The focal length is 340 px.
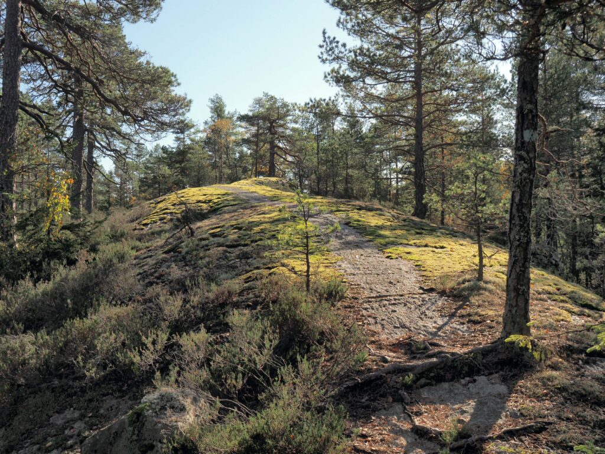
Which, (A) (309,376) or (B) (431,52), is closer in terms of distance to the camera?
(A) (309,376)

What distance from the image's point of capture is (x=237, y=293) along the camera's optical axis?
253 inches

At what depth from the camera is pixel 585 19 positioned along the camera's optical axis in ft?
10.6

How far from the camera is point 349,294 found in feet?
21.1

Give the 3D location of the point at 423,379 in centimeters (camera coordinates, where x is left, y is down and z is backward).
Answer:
(-147, 185, -417)

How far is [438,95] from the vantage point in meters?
16.0

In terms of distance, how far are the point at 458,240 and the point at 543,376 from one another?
7468 millimetres

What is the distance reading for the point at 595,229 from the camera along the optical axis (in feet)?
57.2

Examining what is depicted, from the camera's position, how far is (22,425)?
414cm

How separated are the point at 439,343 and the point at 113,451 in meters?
4.17

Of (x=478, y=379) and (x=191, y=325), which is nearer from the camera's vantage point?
(x=478, y=379)

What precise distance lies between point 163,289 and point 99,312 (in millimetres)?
1146

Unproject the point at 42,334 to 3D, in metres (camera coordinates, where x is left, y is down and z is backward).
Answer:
(4.21, 1.74, -5.54)

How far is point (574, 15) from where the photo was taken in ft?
10.6

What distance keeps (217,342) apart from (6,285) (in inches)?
226

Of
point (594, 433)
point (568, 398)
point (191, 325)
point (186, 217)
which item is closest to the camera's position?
point (594, 433)

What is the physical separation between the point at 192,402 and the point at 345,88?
42.9ft

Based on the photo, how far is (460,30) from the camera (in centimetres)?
461

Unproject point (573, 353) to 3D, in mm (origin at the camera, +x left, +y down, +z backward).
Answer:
(-3395, 1588, -4293)

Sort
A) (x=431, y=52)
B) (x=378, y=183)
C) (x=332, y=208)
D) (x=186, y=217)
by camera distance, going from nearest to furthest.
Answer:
(x=431, y=52) → (x=186, y=217) → (x=332, y=208) → (x=378, y=183)

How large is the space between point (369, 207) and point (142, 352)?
11.4 meters

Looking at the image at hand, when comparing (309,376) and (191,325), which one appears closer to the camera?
(309,376)

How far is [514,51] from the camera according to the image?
3891mm
